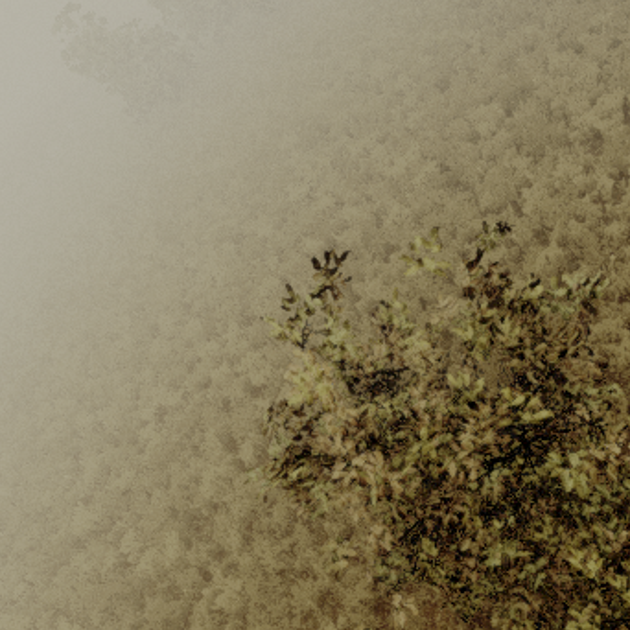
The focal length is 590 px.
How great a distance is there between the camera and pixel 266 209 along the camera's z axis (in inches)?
608

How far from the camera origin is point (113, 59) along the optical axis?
2639cm

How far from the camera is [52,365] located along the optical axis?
706 inches

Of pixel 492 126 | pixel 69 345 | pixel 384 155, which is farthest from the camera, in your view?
pixel 69 345

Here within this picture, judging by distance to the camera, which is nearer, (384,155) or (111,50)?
(384,155)

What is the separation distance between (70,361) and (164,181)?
8.12 m

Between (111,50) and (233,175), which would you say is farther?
(111,50)

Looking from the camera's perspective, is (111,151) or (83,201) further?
(111,151)

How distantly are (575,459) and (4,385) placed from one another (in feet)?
65.2

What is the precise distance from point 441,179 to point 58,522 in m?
10.6

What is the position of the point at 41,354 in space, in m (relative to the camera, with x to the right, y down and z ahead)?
(-8.39, 1.23, 18.53)

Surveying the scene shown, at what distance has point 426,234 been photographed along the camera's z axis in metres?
11.5

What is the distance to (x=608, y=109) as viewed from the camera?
10.4 m

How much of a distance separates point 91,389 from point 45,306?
8147 mm

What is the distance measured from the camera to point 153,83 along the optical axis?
87.8ft

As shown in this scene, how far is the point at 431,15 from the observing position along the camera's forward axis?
17.1 meters

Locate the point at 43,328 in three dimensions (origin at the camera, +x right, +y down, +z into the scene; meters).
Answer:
(-8.86, 0.46, 19.73)

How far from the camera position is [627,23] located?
1165 cm

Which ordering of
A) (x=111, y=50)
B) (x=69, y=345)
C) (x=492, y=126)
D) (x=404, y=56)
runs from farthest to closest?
1. (x=111, y=50)
2. (x=69, y=345)
3. (x=404, y=56)
4. (x=492, y=126)

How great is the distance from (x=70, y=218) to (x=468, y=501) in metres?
26.3

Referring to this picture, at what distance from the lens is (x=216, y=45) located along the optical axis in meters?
31.5

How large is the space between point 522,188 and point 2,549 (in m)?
13.2
